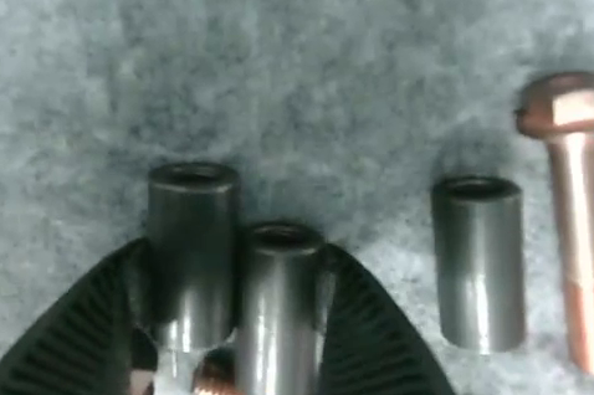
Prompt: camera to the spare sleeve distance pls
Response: 5 in

